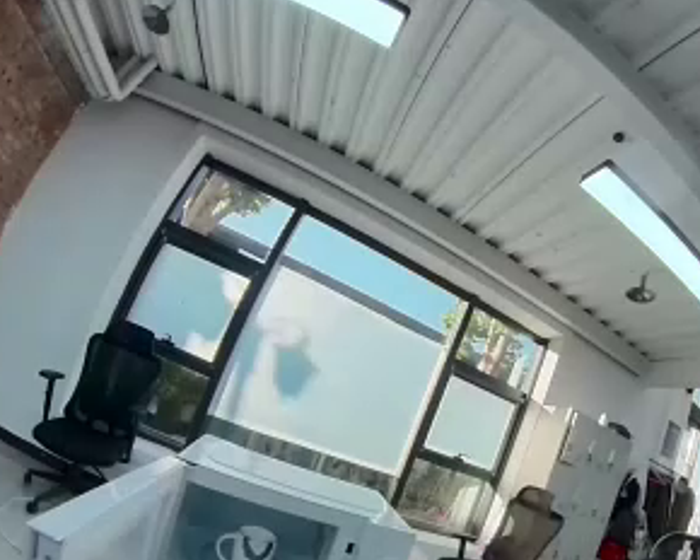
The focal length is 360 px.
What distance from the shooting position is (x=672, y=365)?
2777 millimetres

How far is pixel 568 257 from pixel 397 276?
153.8 centimetres

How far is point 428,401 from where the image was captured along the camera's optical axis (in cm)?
312.0

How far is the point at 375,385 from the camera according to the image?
123.52 inches

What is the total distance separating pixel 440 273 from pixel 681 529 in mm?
4055

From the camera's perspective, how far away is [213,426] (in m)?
2.869

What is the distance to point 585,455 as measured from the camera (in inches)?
93.30

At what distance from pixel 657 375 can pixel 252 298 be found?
13.628 feet

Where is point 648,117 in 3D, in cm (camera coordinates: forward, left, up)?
(127.7, -117.5, 81.9)

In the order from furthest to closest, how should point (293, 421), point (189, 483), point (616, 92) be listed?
point (293, 421), point (616, 92), point (189, 483)

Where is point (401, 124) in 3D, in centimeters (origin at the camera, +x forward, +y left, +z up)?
(255.5, -30.3, 106.1)

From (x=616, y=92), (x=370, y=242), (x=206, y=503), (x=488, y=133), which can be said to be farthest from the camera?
(x=370, y=242)

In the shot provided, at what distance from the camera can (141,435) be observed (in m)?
2.803

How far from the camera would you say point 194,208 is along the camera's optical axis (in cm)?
341.3

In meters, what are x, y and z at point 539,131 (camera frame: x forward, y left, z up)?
(1.969, -1.004, 0.919)

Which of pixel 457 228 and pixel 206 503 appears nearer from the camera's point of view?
pixel 206 503

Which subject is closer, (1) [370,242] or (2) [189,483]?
(2) [189,483]

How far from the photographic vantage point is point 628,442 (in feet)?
8.122

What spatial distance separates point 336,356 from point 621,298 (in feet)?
8.521

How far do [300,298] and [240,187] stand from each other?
115.9cm

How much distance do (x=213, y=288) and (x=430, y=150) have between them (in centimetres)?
200.6

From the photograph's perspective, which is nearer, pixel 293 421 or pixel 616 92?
pixel 616 92

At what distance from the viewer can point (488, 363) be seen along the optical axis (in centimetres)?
333.5
